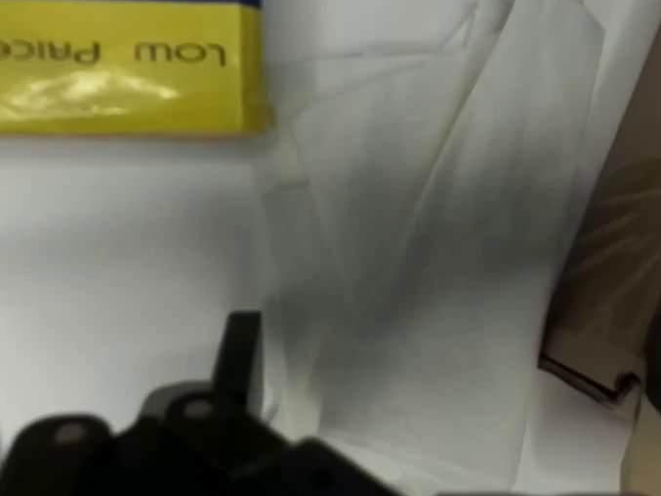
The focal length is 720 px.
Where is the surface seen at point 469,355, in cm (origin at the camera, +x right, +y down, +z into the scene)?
(3.6, 2.8, 18.8)

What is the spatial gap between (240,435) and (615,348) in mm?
106

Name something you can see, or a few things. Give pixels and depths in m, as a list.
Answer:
- wrinkled white napkin [439,227]: 0.185 m

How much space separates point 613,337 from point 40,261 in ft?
0.459

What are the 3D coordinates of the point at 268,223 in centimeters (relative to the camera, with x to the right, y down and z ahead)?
(-1.6, -0.6, 18.1)

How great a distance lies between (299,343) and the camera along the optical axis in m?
0.185

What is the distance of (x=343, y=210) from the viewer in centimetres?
18.4

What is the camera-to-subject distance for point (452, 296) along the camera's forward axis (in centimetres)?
18.7

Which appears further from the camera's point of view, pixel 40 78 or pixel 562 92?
pixel 562 92

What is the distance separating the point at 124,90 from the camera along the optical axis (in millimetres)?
129

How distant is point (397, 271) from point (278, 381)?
42mm

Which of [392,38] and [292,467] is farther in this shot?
[392,38]

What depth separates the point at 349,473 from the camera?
0.303 feet

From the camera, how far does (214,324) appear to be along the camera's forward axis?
0.597ft

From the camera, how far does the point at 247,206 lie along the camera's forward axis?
180 mm

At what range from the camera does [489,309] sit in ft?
0.616

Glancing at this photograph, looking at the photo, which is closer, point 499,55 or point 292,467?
point 292,467

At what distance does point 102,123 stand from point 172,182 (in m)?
0.047
